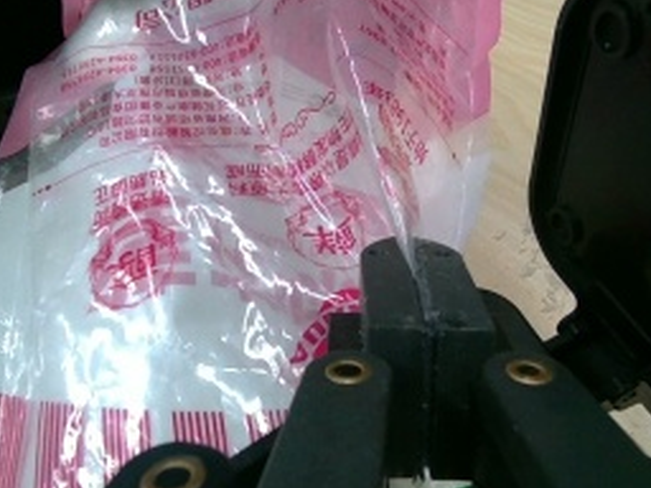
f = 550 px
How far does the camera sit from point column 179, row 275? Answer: About 11.8 cm.
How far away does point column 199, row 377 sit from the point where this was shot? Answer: I'd say 10.8 cm.
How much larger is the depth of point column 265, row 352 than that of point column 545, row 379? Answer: Point column 265, row 352 is 4.2 cm farther back.
